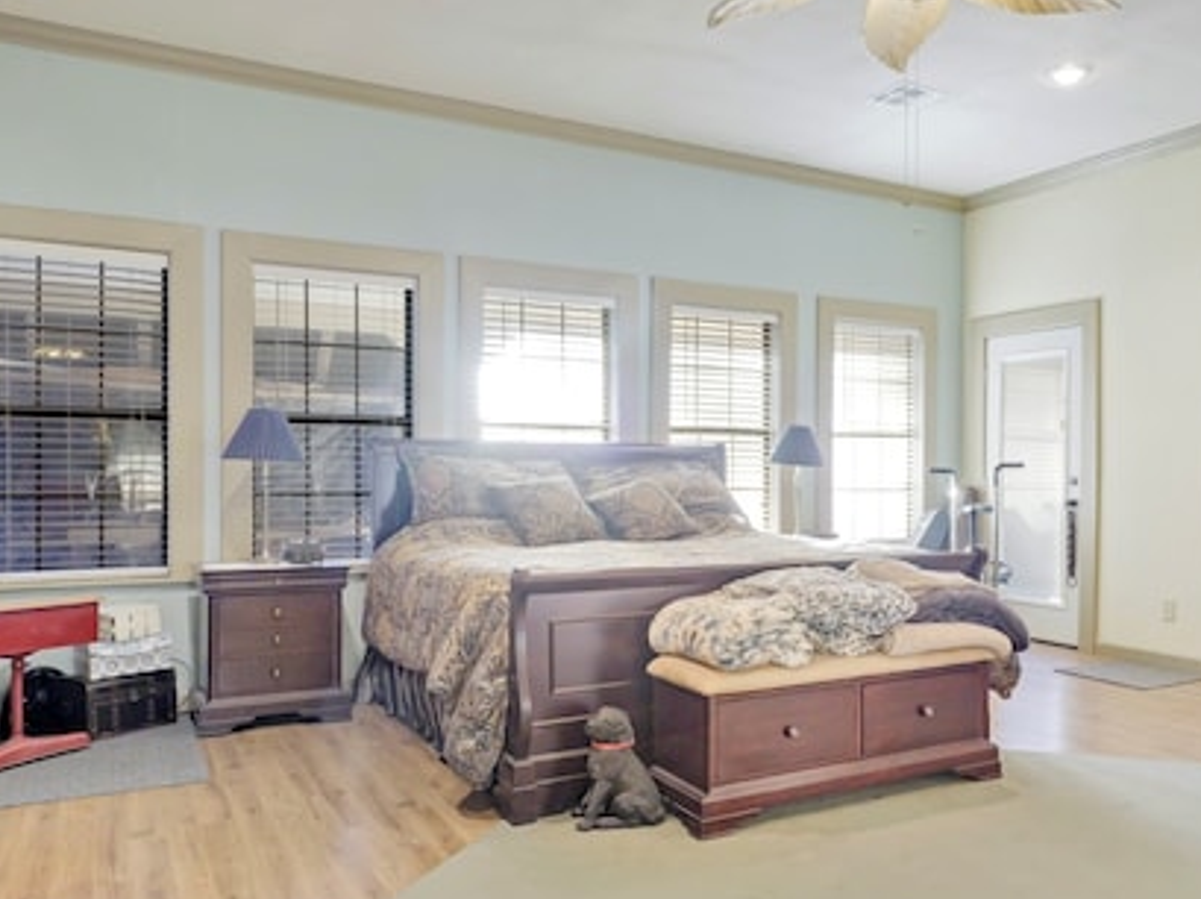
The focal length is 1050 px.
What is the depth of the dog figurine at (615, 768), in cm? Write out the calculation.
Edge pixels: (620, 708), (620, 826)
Actual size: about 37.2 cm
Apparent size = 826 - 708 = 118 px
Depth = focal length * actual size / apparent size = 1050 * 37.2 / 118 = 331.0 cm
